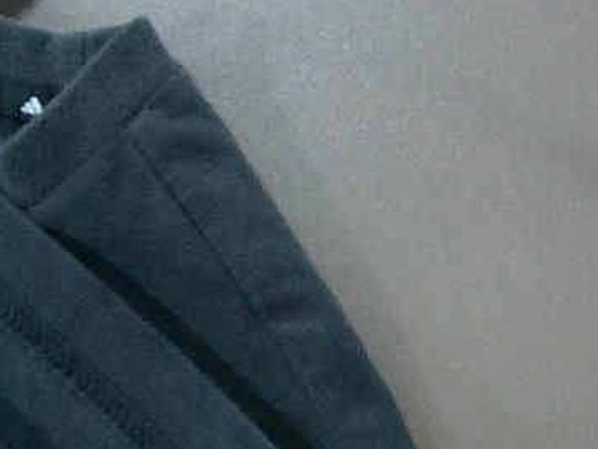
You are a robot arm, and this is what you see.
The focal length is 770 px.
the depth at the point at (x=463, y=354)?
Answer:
161 mm
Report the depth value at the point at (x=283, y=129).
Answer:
180 mm
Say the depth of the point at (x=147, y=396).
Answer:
167 mm
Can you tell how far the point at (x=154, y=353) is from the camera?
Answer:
169 mm
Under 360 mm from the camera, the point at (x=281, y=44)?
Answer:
yes
